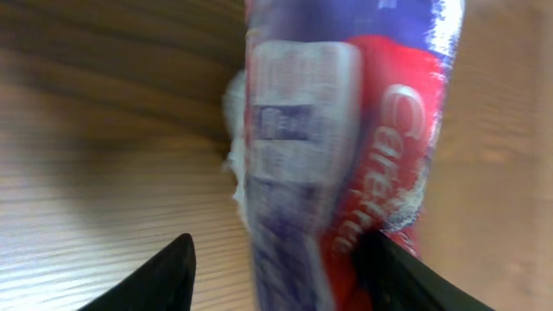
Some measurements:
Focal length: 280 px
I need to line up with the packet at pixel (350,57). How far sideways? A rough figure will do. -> 2 cm right.
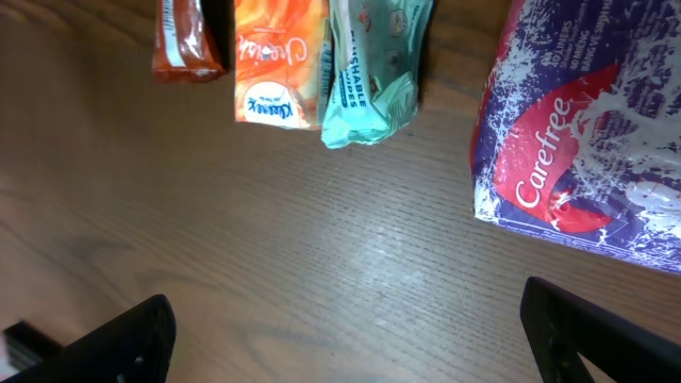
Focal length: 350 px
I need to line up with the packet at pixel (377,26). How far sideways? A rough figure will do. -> 2 cm right.
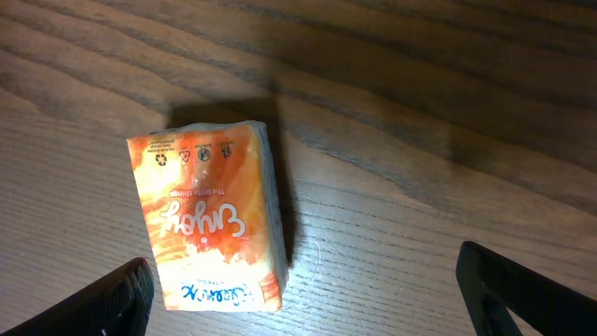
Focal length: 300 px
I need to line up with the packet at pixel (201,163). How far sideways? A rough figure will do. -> 3 cm left.
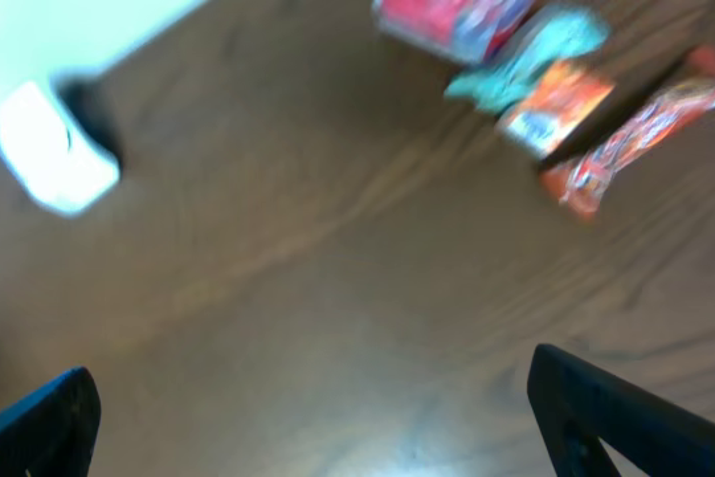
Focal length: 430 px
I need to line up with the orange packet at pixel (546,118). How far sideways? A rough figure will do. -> 21 cm right.
